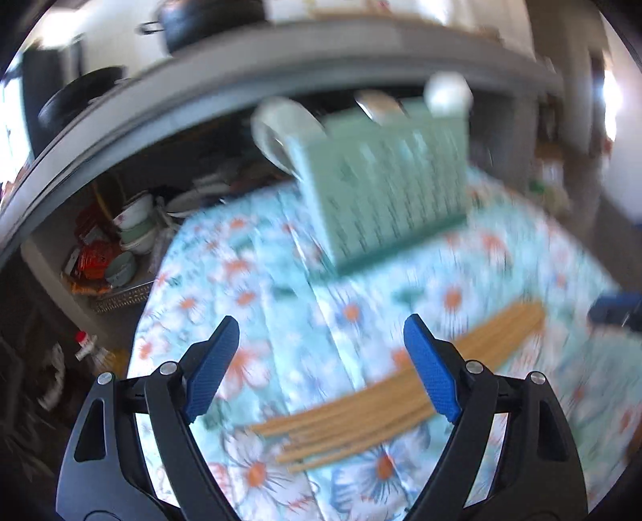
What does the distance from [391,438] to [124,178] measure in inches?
45.27

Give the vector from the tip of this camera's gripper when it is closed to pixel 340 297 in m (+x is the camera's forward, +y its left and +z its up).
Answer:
(0.091, -0.016, -0.004)

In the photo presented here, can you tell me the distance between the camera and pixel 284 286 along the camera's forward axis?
0.803 ft

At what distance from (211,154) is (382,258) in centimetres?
68.8

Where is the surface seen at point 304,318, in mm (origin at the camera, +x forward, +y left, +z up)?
(211, 16, -56)

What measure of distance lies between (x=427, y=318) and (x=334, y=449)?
0.12 meters

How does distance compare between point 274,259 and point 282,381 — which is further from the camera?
point 274,259

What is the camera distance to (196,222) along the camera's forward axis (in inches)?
15.43

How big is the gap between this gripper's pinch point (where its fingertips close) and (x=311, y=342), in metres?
0.07

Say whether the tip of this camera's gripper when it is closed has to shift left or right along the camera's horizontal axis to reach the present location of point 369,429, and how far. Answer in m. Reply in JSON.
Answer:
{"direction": "right", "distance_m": 0.029}

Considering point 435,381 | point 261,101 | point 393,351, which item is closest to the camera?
point 435,381

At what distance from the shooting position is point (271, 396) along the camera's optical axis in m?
0.16

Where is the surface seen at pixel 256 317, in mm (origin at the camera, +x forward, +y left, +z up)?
(217, 61, -58)

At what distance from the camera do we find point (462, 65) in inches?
12.26

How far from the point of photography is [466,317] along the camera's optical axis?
170 mm

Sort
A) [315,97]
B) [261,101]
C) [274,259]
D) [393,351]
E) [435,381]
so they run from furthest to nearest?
[315,97] > [261,101] > [274,259] > [393,351] > [435,381]

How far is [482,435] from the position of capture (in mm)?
40

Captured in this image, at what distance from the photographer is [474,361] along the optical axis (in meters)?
0.07

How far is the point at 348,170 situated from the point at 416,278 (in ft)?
0.37

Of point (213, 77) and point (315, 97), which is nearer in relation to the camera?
point (213, 77)

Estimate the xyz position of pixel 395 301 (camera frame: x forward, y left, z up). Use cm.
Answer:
(20.2, -6.2, -4.0)

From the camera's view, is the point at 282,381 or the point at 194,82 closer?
the point at 282,381

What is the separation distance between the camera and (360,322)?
0.647 feet

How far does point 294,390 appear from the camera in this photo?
161 millimetres

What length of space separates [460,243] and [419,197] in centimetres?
6.5

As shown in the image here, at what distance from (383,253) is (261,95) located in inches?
12.00

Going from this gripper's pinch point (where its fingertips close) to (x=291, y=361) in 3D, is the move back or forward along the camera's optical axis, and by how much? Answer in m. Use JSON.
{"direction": "forward", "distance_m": 0.049}
